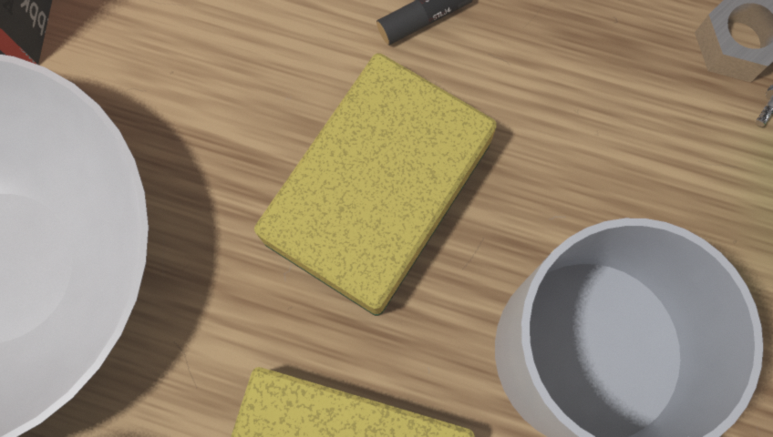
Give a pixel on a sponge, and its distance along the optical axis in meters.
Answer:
(376, 183), 0.377 meters

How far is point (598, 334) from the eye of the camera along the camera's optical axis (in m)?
0.39

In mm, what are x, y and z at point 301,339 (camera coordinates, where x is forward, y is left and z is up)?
(391, 41, -58)

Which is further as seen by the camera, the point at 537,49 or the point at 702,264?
the point at 537,49

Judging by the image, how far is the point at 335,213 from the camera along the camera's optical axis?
37.4 cm

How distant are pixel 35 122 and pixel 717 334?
1.068 ft

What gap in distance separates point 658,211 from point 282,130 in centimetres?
19.3

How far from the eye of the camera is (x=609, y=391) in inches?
14.95

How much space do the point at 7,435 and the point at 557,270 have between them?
0.25 metres

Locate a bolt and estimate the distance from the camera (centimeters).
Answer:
[767, 108], 40.8 centimeters

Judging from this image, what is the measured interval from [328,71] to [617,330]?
7.64 inches

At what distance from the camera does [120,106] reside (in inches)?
16.56

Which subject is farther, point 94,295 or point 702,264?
point 94,295

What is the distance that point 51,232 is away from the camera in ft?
1.32

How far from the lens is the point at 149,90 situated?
1.386 feet

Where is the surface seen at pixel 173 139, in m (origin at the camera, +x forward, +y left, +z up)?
(0.416, 0.109, 0.040)

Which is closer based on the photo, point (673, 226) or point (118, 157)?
point (673, 226)

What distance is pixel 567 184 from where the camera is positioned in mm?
408

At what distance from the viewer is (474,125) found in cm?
38.3
